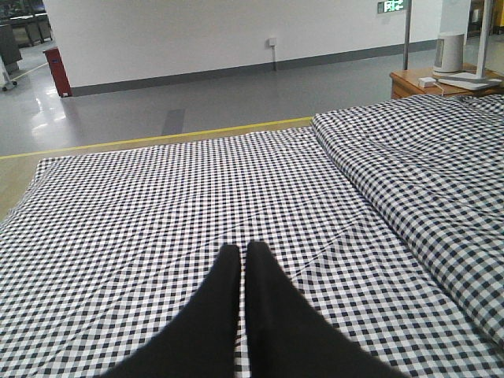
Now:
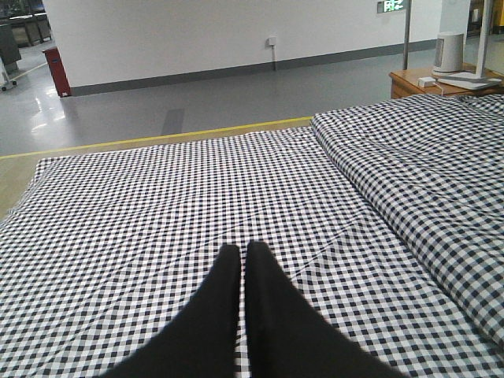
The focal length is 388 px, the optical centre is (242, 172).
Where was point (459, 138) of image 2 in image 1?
[459, 138]
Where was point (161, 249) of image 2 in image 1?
[162, 249]
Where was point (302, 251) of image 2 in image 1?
[303, 251]
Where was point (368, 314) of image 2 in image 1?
[368, 314]
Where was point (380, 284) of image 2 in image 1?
[380, 284]
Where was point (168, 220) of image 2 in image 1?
[168, 220]
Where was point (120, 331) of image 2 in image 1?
[121, 330]
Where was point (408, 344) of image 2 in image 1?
[408, 344]
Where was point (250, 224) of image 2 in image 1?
[250, 224]
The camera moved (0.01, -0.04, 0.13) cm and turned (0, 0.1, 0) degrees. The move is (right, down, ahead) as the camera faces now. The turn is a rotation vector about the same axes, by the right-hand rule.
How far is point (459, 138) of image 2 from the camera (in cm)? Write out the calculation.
Match in image 1: (459, 138)
Lens distortion: small
With the camera's turn undone = (459, 138) rotated by (0, -0.1, 0) degrees = (458, 138)
Shift in x = 458 - 459 = -1 px, too small to triangulate
Depth by eye ≈ 103.8 cm
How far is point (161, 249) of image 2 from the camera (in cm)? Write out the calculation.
Match in image 1: (162, 249)
Lens distortion: small
With the camera's turn undone = (162, 249) rotated by (0, -0.1, 0) degrees = (161, 249)
Shift in x = 161 - 161 = 0 px, too small to triangulate
Depth by eye ≈ 89.7 cm
